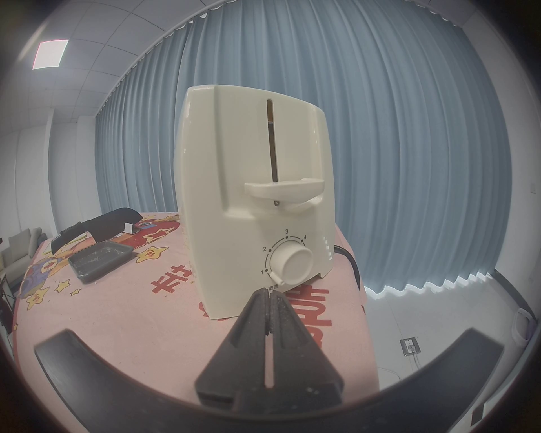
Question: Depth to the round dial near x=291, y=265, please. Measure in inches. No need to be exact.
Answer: 4 in.

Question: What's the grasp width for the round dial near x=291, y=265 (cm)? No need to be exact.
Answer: 3 cm.

